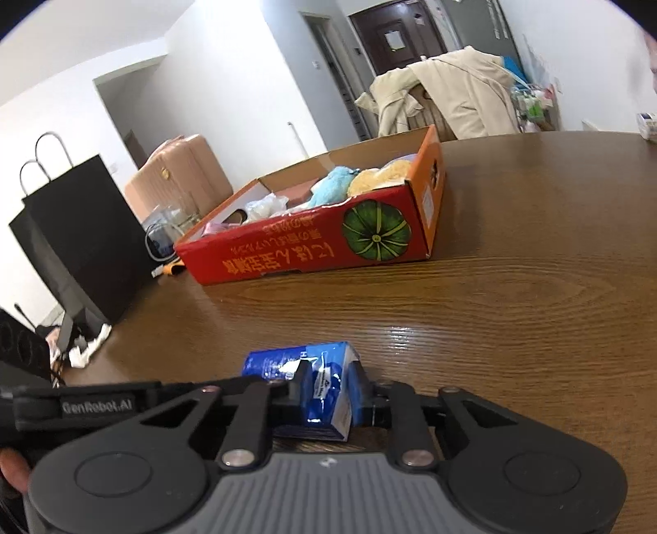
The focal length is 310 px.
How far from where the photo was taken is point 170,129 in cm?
314.2

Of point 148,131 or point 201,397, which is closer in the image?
point 201,397

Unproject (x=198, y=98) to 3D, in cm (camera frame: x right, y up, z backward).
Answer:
(-149.1, 224.2, -268.7)

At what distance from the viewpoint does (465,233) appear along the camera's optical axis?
256mm

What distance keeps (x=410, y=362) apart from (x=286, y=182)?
42.4 centimetres

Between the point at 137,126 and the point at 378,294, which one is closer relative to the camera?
the point at 378,294

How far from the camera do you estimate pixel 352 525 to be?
0.127 ft

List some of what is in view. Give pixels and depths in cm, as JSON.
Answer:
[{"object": "black paper bag", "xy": [77, 242], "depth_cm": 44.0}, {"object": "beige coat", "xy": [451, 98], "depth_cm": 80.4}, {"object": "pack", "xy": [325, 390], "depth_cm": 13.3}]

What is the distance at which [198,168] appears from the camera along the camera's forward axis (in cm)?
66.8

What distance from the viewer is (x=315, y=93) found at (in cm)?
255.3

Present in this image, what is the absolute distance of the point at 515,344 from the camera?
0.501ft

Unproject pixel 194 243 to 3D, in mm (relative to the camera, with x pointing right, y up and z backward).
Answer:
(-168, 65, -349)

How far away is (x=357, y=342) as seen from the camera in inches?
8.26

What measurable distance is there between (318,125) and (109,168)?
2.06 metres

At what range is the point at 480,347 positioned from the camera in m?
0.16

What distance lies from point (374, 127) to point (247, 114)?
181.6cm

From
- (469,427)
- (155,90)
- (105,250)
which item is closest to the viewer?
(469,427)

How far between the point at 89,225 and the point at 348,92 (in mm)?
3683
